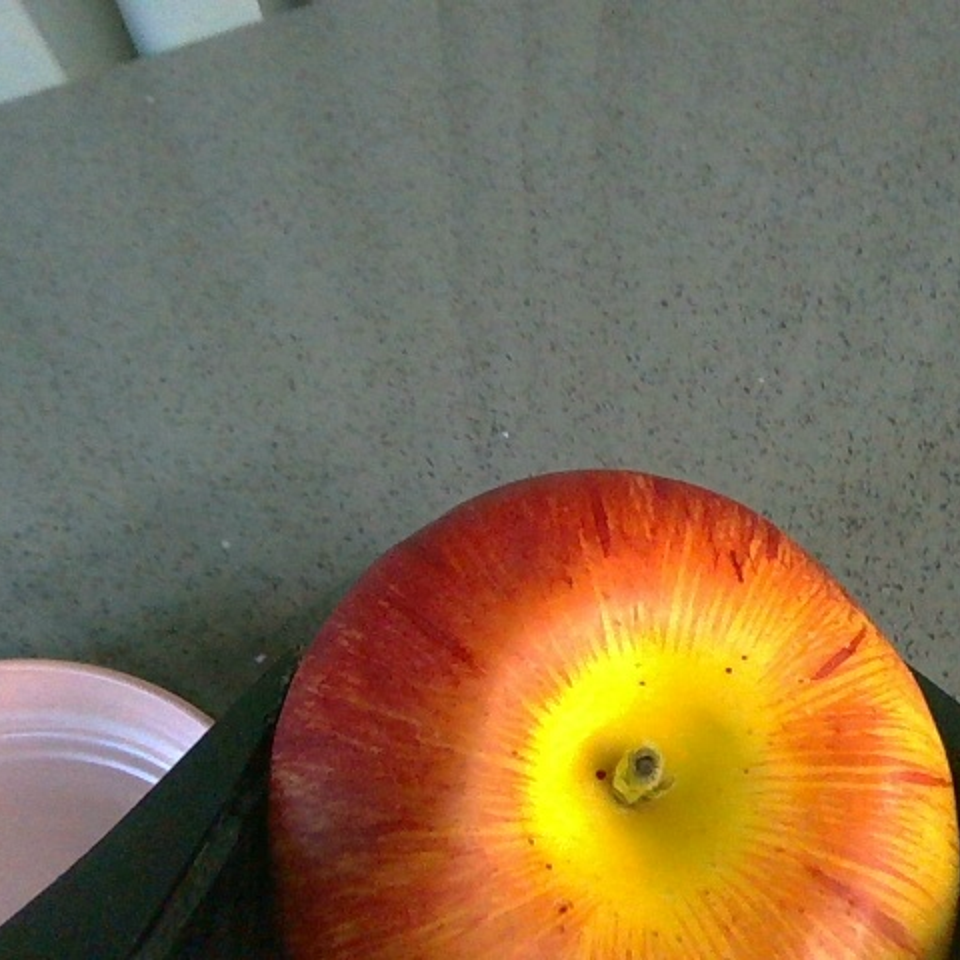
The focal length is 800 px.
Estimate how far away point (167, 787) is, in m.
0.072
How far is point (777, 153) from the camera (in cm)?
36.8
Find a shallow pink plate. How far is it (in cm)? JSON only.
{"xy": [3, 765], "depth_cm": 21.9}
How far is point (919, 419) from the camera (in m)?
0.287
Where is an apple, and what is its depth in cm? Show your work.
Pixel: (593, 725)
Edge pixels: (281, 715), (929, 715)
Size in the image = 929 - 281 = 648 px
Real size ~ 6.0 cm
Depth = focal length * real size / size in the image = 800 * 6.0 / 648 = 7.4 cm
